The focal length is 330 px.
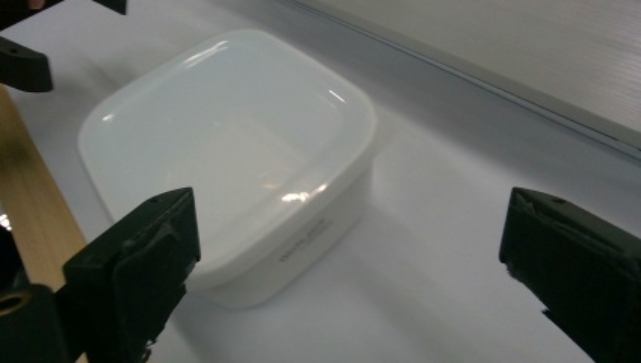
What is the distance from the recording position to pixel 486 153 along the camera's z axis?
194 mm

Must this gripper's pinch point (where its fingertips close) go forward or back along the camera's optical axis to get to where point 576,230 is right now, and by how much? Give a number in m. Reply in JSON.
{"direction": "back", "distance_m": 0.044}

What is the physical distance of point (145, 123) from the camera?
0.505 feet

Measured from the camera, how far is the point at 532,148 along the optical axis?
0.625 ft

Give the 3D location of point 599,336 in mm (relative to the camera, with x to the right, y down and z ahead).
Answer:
(54, 30, 63)

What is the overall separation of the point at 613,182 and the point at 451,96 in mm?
101

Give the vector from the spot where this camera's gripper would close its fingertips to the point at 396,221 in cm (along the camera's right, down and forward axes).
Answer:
(3.3, 1.6, 6.7)

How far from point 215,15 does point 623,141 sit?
1.106 feet

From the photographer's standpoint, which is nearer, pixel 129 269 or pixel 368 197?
pixel 129 269

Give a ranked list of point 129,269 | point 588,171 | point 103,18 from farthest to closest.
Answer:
point 103,18 > point 588,171 > point 129,269

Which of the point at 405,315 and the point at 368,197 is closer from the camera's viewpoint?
the point at 405,315

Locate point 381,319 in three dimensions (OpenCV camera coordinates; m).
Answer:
(0.029, 0.065, 0.154)

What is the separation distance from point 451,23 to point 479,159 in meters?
0.114

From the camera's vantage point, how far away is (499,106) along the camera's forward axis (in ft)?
0.690

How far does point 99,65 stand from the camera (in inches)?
12.02

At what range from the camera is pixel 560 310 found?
0.072 metres

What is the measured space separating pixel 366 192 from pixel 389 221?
2.2cm

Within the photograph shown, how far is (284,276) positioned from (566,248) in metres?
0.130

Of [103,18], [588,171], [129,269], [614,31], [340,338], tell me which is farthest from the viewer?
[103,18]

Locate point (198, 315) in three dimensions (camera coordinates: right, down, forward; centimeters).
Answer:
(-6.2, 6.9, 16.8)

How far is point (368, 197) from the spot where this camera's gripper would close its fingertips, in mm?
80

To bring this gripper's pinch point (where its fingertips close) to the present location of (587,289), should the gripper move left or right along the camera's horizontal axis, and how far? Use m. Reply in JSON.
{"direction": "right", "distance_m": 0.044}

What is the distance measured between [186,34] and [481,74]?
26.4cm

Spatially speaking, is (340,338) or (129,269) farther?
(340,338)

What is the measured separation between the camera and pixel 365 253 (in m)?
0.172

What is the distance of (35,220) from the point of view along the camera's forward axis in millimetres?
228

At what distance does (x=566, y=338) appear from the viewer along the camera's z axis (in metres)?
0.139
